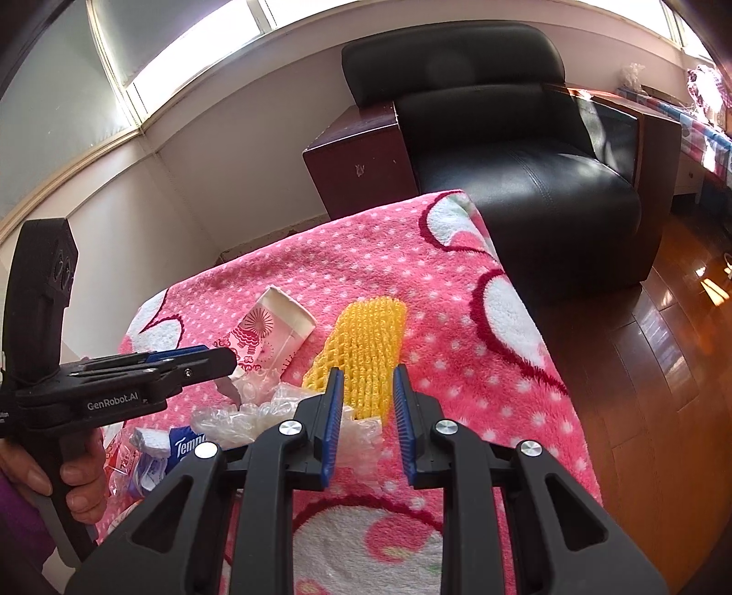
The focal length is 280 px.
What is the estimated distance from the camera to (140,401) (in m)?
0.088

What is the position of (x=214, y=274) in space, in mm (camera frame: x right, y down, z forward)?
(-200, -36, 330)

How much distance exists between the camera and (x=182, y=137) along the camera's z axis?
956mm

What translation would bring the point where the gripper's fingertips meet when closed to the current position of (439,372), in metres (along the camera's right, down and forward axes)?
(0.043, 0.006, 0.034)

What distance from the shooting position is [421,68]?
26.78 inches

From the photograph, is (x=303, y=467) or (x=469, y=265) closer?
(x=303, y=467)

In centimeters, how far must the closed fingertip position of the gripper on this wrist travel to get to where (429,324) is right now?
7.4

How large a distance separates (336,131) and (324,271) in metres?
0.413

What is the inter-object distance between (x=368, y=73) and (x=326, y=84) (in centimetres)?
25.2

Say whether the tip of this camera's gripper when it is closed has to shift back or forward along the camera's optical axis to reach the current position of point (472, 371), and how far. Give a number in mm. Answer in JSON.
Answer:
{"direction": "forward", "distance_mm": 25}

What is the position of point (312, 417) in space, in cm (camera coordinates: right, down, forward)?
(-1.9, 3.9, 8.9)

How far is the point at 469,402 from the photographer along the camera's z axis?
0.143 m

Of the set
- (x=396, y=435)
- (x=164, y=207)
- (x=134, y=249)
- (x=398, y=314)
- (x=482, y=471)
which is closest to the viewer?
(x=482, y=471)

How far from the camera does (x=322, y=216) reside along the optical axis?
1356 millimetres

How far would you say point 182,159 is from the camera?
3.426ft

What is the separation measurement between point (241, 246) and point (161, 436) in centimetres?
150.6

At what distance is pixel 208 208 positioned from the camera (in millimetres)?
1266

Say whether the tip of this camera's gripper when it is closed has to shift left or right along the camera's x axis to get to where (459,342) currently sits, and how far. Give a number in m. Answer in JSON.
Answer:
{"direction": "right", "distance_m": 0.056}

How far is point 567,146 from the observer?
58.9cm

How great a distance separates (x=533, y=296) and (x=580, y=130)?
0.534 meters

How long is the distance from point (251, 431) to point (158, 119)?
1.487m

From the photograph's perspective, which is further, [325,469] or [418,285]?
[418,285]

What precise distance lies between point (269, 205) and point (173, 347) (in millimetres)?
1174

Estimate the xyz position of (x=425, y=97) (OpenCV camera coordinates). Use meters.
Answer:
(0.185, -0.654, 0.717)

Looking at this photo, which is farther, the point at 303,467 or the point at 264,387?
the point at 264,387

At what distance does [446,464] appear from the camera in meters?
0.067

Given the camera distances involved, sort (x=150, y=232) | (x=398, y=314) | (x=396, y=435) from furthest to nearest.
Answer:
(x=150, y=232) → (x=398, y=314) → (x=396, y=435)
